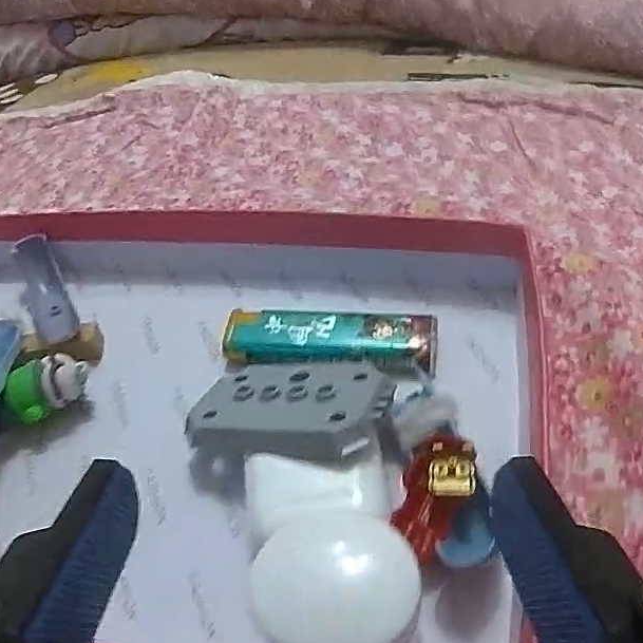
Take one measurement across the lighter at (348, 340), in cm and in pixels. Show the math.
True span ≈ 7.8 cm
Endpoints: (224, 335), (435, 344)
Span in the image = √((435 − 224)² + (344 − 335)²) = 211 px
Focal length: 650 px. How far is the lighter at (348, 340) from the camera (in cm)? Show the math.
Distance from the camera = focal length × true span ÷ span in the image = 650 × 7.8 ÷ 211 = 24.0 cm
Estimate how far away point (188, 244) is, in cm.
27.8
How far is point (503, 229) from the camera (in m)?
0.238
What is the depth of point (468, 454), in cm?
18.3
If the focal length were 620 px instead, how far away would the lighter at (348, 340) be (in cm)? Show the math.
Distance from the camera = focal length × true span ÷ span in the image = 620 × 7.8 ÷ 211 = 22.9 cm
